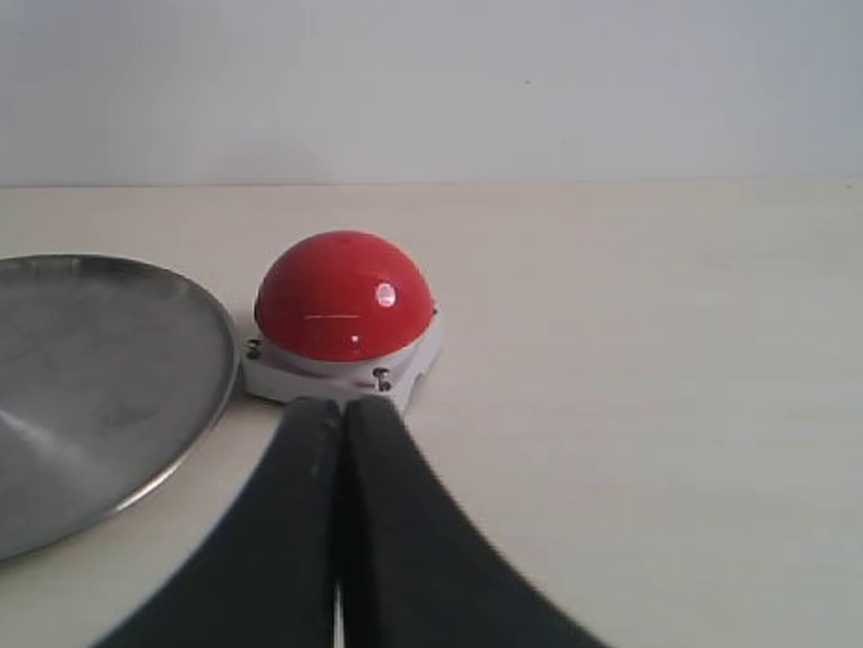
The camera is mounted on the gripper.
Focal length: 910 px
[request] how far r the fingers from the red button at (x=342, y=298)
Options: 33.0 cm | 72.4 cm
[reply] 33.0 cm
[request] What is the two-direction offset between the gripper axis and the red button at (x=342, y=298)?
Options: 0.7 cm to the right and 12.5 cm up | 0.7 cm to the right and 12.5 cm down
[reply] 0.7 cm to the right and 12.5 cm down
